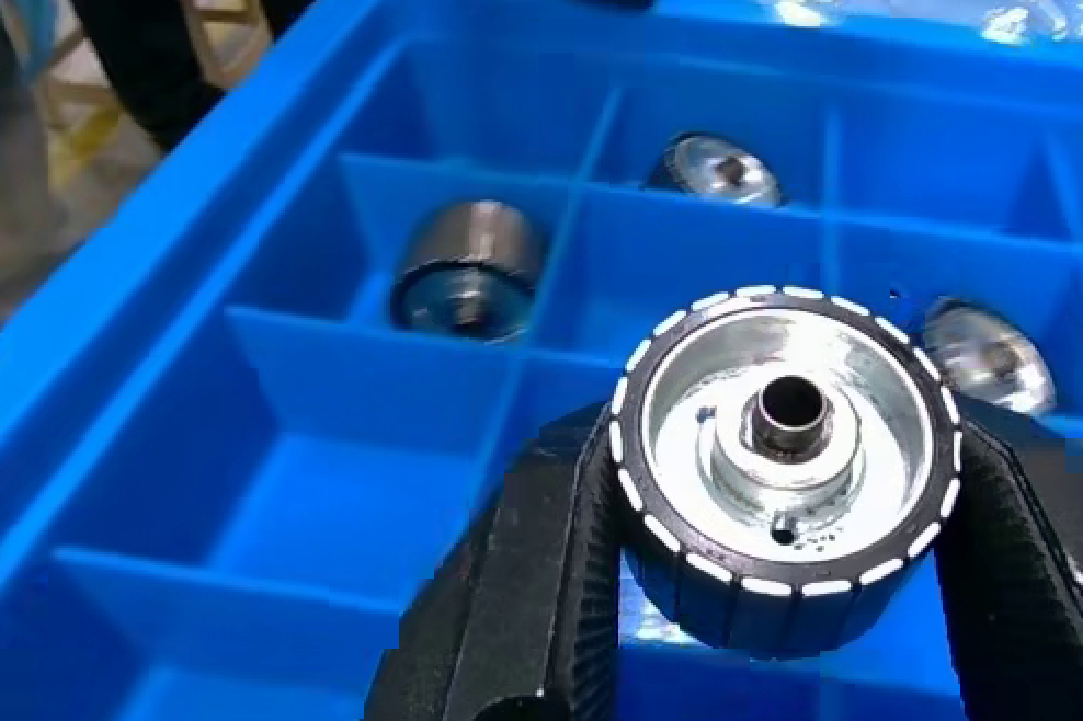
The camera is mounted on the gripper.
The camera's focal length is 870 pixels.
Side to side, the width of the ridged roller is about 1.2 inches.
